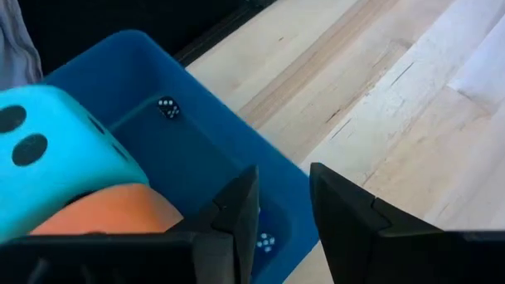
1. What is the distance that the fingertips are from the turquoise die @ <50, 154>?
The distance separating the turquoise die @ <50, 154> from the fingertips is 11.6 cm.
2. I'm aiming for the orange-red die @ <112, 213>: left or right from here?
The lateral correction needed for the orange-red die @ <112, 213> is to the left.
